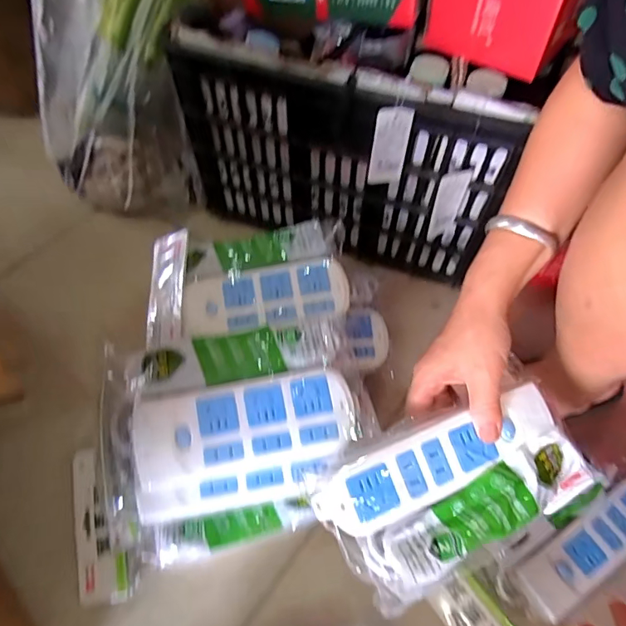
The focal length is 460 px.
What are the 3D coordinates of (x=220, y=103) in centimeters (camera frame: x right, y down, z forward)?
(-11.7, -26.1, 58.5)

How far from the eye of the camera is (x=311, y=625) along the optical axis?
0.449 metres

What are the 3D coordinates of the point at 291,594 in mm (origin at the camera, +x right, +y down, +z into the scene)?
(-22, 291, 467)

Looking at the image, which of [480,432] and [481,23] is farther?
[481,23]

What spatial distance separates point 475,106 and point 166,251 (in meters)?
0.360

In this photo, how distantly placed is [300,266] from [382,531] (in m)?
0.285

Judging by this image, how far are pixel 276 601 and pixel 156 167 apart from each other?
24.39 inches

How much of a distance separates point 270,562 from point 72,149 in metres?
0.665

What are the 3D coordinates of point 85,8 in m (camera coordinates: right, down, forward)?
(-0.274, -0.364, 0.560)

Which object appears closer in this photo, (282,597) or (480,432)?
(480,432)

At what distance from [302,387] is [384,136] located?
285 millimetres

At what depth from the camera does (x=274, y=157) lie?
2.024ft

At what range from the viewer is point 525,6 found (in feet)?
1.441

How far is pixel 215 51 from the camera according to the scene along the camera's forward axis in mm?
526

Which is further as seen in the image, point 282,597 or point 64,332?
point 64,332

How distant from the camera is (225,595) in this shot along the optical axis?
467mm

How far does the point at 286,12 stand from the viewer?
0.531 metres

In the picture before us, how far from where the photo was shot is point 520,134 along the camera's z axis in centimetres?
47.7

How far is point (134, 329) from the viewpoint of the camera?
67.3 cm

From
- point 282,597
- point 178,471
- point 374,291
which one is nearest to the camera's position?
point 178,471

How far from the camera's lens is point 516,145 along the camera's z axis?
48.7 cm

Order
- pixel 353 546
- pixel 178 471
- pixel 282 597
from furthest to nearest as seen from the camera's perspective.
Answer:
1. pixel 282 597
2. pixel 178 471
3. pixel 353 546

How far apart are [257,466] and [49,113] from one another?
0.589 meters
